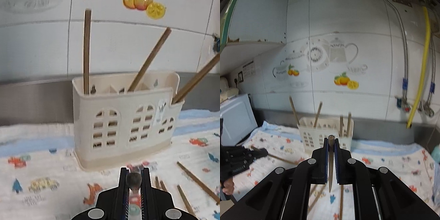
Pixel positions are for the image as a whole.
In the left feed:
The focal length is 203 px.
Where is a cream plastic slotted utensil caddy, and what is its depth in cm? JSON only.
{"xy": [127, 124], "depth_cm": 31.2}
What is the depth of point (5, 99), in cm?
32.5
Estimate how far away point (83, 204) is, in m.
0.275
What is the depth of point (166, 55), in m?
0.454
